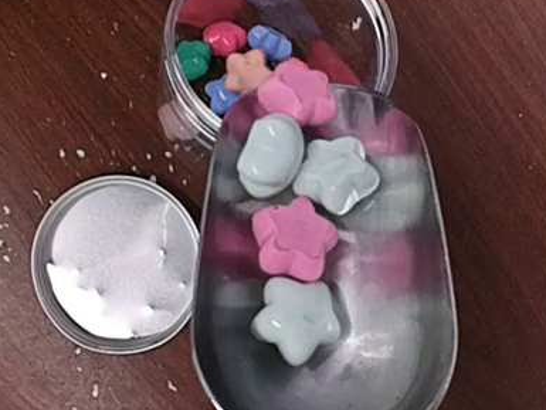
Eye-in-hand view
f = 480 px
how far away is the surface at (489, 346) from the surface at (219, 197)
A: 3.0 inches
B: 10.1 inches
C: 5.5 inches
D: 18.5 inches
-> B: 10.1 inches
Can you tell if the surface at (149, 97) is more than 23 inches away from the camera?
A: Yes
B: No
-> B: No
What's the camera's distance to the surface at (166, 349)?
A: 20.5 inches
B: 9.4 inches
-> B: 9.4 inches
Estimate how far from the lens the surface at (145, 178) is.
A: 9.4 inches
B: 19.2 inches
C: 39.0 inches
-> A: 9.4 inches
